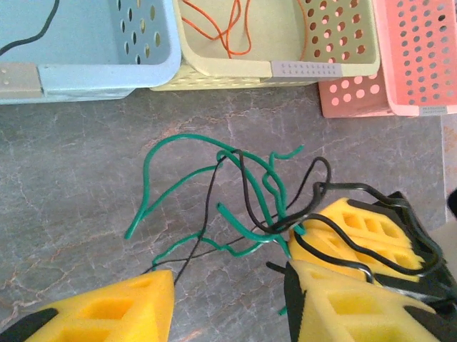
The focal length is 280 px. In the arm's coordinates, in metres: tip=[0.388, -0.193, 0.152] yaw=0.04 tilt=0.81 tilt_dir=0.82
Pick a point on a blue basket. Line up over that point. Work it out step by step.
Blue basket: at (103, 49)
Going straight down, the gripper lands at: (119, 232)
Error right in the image ~ -0.016 m
Error up in the image ~ 0.133 m
Image right, in the arm's axes = (cos(yaw), sin(yaw)) = (cos(0.04), sin(0.04)) = (0.999, 0.040)
Image up, in the arm's axes = (-sin(yaw), cos(yaw)) = (-0.040, 0.999)
Move = error right * image right + error up * image up = -0.016 * (0.999, 0.040) + 0.133 * (-0.040, 0.999) = (-0.021, 0.132) m
New position = tip + move = (0.388, -0.193) + (-0.021, 0.132) = (0.367, -0.061) m
Distance to move = sqrt((-0.021)**2 + 0.132**2) = 0.134 m
Lined up to begin with (within 0.02 m)? 0.134 >= 0.02, so no
